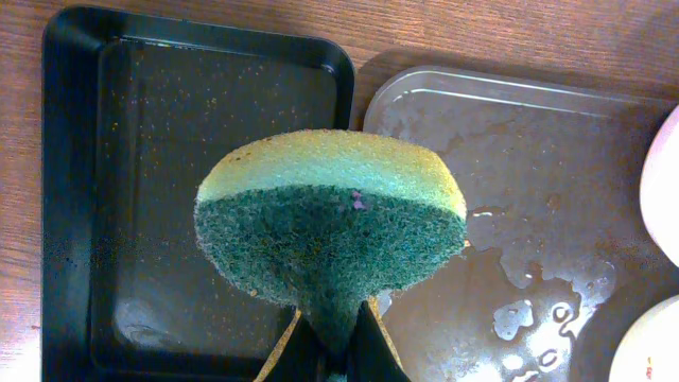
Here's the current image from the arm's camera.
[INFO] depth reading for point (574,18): 11 in
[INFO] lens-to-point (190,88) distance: 10 in
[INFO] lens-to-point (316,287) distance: 3 in
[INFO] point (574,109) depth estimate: 11 in
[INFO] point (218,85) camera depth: 10 in
